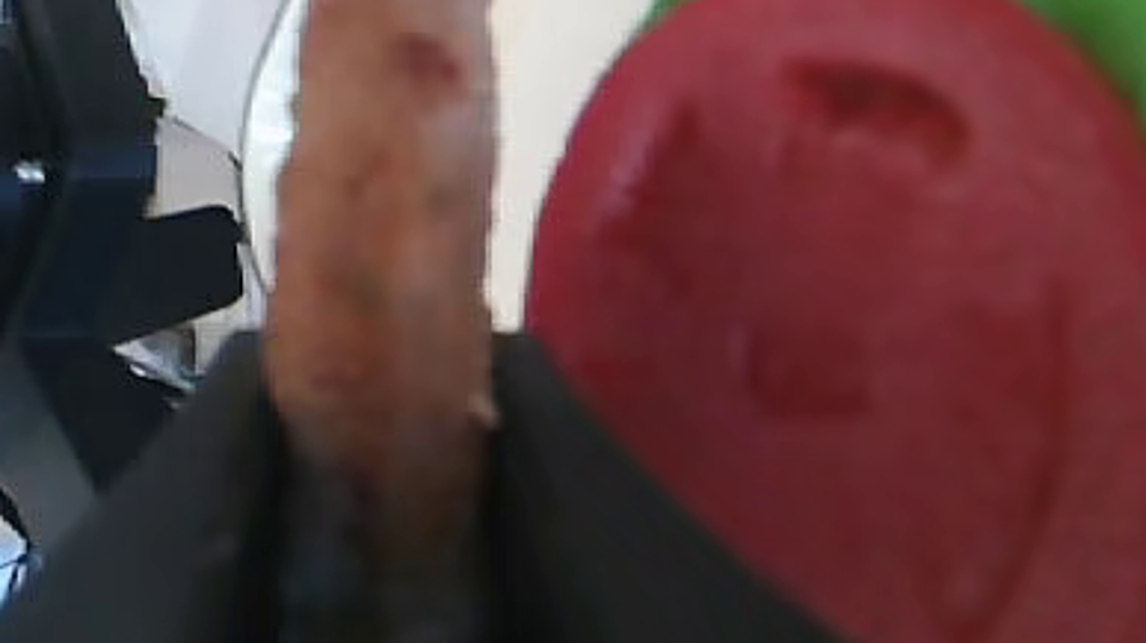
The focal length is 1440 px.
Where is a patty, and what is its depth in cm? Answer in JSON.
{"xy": [380, 238], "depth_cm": 10.0}
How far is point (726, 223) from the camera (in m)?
0.153
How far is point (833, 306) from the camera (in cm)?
14.1
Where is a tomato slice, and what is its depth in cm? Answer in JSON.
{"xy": [878, 383], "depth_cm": 13.6}
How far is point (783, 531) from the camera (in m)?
0.144
